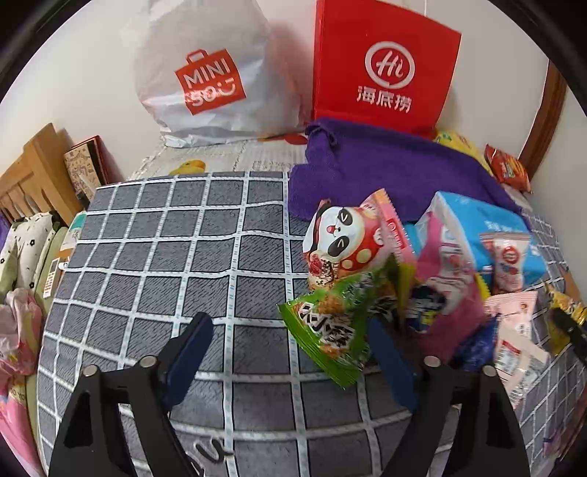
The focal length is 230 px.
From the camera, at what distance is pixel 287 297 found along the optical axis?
6.41 inches

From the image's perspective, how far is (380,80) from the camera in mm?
253

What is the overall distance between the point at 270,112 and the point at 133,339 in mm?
331

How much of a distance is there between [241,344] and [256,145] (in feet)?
0.93

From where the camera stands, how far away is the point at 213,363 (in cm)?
12.8

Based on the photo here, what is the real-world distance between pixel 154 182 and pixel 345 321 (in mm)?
246

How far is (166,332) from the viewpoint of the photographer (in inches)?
5.46

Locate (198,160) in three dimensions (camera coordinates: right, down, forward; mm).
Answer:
(-131, -136, 285)

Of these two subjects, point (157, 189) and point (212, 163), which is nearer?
point (157, 189)

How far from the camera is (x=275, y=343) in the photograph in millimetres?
141

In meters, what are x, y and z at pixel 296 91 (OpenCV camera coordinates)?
(0.012, -0.269, 0.302)

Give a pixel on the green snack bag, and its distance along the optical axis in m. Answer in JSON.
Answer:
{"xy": [330, 330], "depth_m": 0.126}

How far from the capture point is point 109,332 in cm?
12.7

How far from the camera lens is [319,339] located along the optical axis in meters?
0.13

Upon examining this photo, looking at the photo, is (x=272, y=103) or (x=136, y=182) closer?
(x=136, y=182)

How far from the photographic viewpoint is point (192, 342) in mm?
84

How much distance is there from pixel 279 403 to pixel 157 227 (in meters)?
0.19

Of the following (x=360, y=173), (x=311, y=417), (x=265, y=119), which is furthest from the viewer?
(x=265, y=119)
